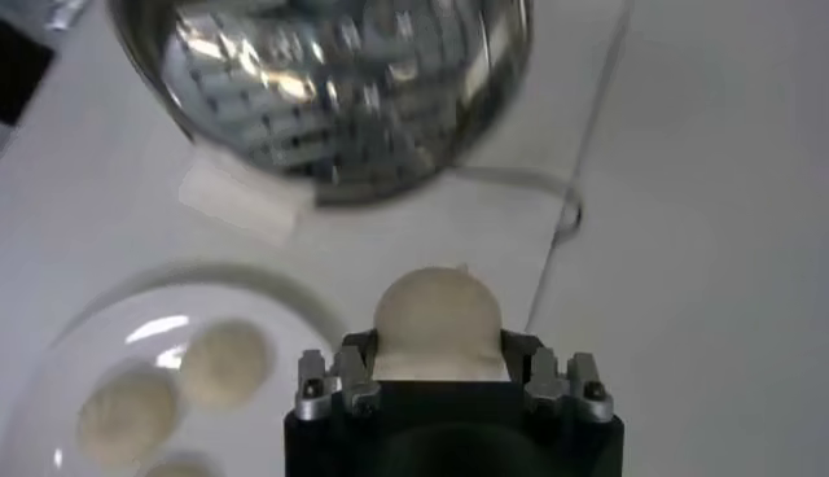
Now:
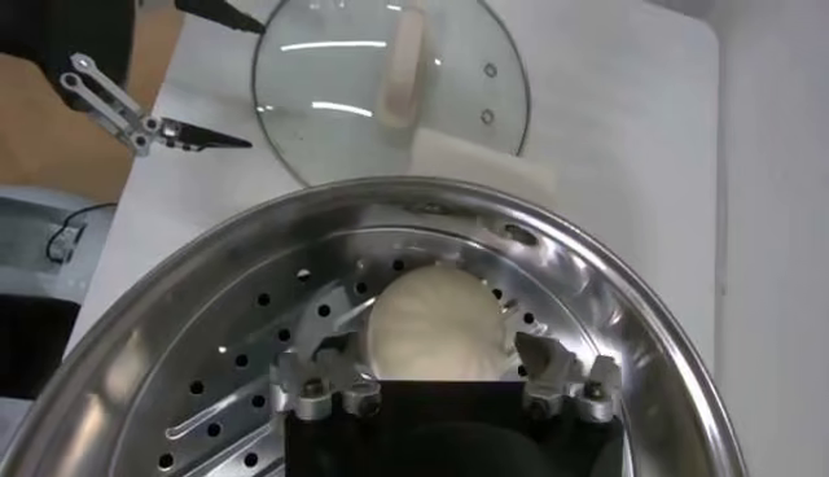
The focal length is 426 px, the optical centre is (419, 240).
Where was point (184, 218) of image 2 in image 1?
out of view
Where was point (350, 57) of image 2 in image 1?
out of view
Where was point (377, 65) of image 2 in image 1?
out of view
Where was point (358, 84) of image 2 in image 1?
out of view
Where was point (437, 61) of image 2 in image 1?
out of view
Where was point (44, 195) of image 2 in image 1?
out of view
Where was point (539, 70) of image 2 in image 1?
out of view
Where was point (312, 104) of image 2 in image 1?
out of view
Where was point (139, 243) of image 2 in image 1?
out of view
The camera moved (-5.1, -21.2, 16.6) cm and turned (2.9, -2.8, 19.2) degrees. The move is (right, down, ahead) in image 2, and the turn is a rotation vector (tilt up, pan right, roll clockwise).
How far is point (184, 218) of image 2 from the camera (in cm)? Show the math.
Same point in image 1: out of view, so can't triangulate
Depth by eye ≈ 37.3 cm
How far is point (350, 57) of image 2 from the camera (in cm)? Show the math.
Same point in image 1: out of view, so can't triangulate
Depth by eye ≈ 42.5 cm
